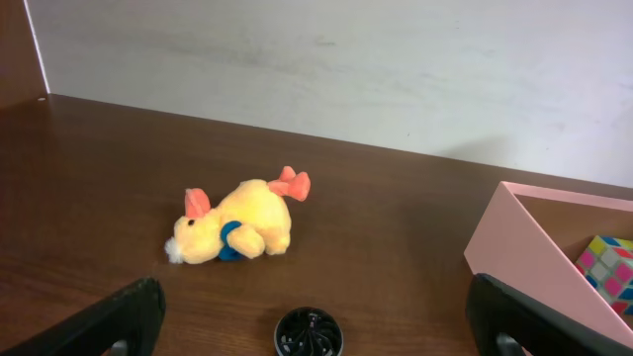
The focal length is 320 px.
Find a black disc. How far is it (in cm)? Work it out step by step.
Pixel: (309, 334)
Opposite edges: (275, 331), (340, 331)
Size in the image = 340 − 275 = 65 px
True size ≈ 5.0 cm
Depth = focal length × true size / size in the image = 320 × 5.0 / 65 = 24.6 cm
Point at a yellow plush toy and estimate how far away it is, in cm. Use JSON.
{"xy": [229, 231], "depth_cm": 30.1}
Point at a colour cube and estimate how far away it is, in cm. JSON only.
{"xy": [605, 261], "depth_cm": 33.0}
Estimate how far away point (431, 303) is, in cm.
31.2
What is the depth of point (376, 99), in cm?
57.4
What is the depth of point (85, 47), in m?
0.573
